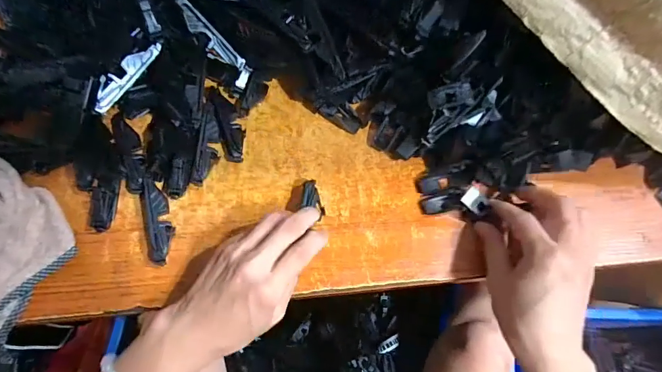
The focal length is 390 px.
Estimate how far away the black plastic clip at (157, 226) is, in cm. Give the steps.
Edge pixels: (149, 176), (162, 265)
Actual size ~ 7.7 cm
Size in pixels = sqrt((162 - 149)**2 + (265 - 176)**2) = 90 px
Depth = focal length * actual size / size in pixels = 390 * 7.7 / 90 = 33.4 cm
